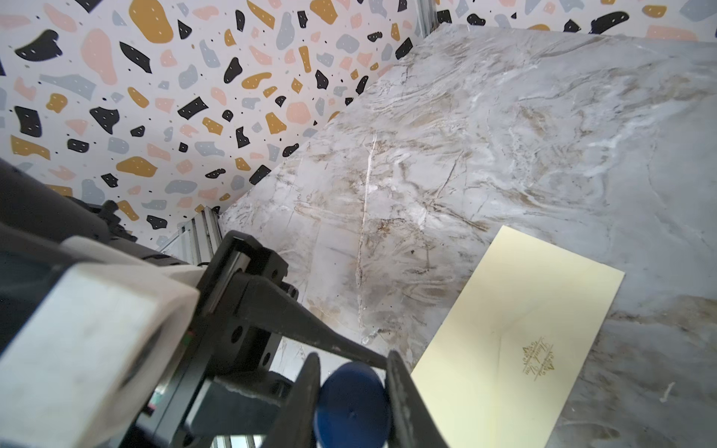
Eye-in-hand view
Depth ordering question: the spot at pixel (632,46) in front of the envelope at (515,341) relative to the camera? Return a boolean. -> false
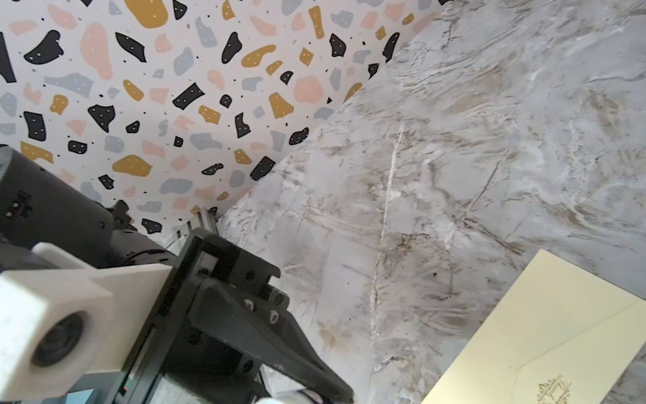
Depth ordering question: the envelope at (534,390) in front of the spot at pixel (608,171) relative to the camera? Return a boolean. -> true
